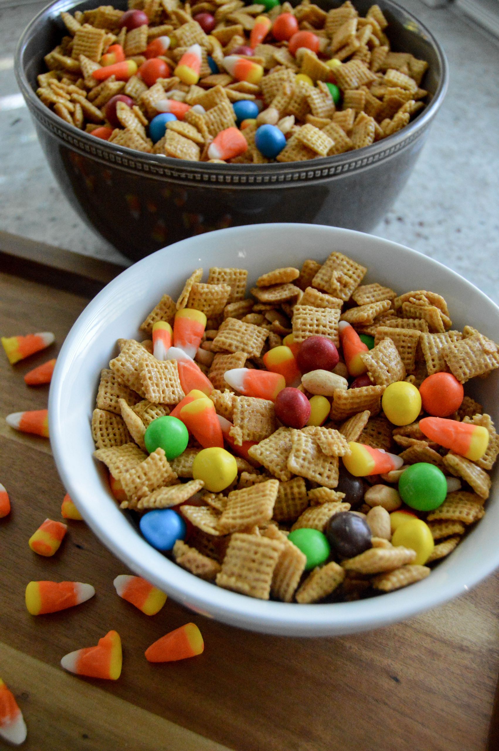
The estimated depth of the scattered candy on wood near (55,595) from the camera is 255 mm.
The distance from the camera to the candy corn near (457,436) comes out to 242 mm.
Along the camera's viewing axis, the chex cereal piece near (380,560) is 215 mm out.
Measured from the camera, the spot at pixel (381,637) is 254 mm away.
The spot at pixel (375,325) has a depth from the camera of 281 mm.
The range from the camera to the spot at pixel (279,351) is 274 mm.
